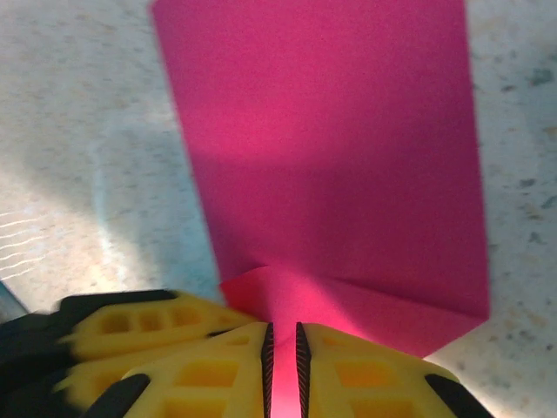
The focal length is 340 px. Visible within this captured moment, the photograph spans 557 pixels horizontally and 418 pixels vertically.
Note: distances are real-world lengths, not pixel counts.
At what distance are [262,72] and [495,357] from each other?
98 millimetres

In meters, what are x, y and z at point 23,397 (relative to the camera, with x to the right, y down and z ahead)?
(-0.066, 0.048, 0.088)

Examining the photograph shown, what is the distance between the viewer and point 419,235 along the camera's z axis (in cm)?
8.4

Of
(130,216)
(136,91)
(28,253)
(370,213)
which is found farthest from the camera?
(28,253)

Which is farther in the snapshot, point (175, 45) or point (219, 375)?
point (175, 45)

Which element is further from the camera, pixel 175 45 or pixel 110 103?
pixel 110 103

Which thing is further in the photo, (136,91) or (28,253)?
(28,253)

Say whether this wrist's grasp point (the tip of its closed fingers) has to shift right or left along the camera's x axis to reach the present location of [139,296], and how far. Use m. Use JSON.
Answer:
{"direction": "left", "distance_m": 0.053}

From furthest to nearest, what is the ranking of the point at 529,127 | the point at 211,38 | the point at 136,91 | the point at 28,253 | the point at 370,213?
the point at 28,253
the point at 136,91
the point at 211,38
the point at 370,213
the point at 529,127

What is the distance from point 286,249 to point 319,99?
4.9 cm

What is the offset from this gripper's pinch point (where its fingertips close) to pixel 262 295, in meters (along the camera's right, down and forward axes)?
(-0.008, -0.004, 0.034)

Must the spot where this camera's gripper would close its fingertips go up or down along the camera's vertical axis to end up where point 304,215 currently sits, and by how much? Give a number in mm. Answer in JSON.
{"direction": "up", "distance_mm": 34}

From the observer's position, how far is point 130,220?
0.585 ft

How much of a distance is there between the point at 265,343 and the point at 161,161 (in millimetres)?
98

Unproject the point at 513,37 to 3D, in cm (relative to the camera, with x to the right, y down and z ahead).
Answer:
(4.4, -3.3, 6.4)

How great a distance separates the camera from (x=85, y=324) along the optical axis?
10.9cm

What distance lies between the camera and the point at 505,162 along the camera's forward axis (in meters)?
0.070

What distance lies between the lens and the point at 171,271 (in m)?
0.165

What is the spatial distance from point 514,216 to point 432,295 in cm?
2.7

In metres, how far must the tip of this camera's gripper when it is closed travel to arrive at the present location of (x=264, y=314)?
0.037

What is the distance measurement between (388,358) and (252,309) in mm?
73

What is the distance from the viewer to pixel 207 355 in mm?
69

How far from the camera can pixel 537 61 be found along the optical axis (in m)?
0.063

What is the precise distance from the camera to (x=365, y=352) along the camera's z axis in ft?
0.229

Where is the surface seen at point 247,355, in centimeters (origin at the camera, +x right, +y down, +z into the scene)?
(-0.7, 2.9, 6.9)

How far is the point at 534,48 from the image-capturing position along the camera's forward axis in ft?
0.205

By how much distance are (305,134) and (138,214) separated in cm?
11.0
